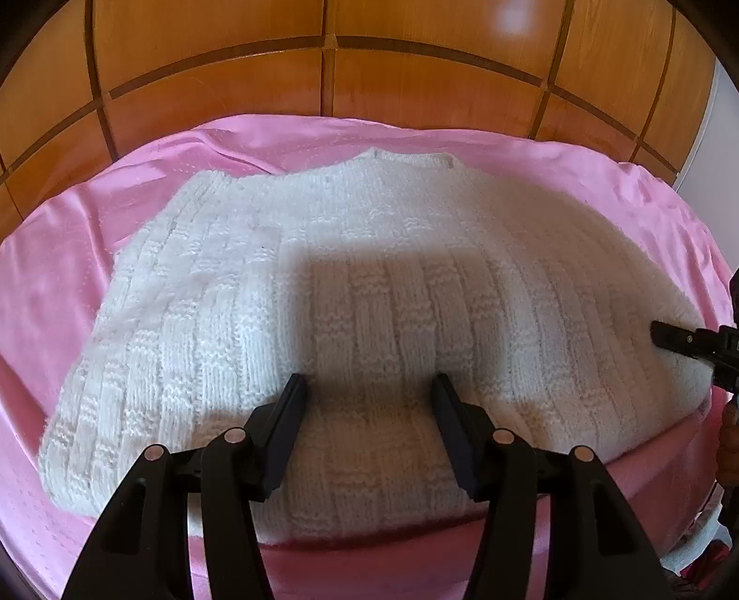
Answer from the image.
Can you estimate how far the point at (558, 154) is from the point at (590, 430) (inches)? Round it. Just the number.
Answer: 19
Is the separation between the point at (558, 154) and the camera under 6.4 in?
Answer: no
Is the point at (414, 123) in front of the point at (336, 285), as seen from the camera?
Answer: no
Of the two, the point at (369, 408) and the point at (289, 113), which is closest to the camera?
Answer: point at (369, 408)
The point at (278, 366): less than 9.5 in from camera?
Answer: yes
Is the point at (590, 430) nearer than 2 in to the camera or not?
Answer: no
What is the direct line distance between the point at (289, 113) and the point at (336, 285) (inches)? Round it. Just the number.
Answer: 16
